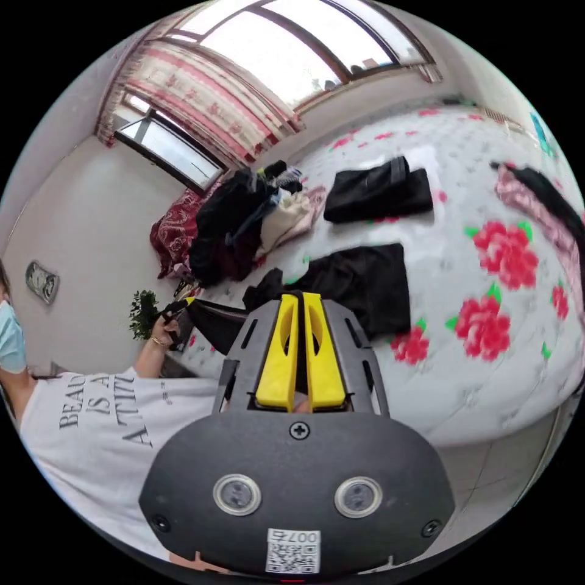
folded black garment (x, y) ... x=378, y=189
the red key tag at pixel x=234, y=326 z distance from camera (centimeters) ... Not in the image
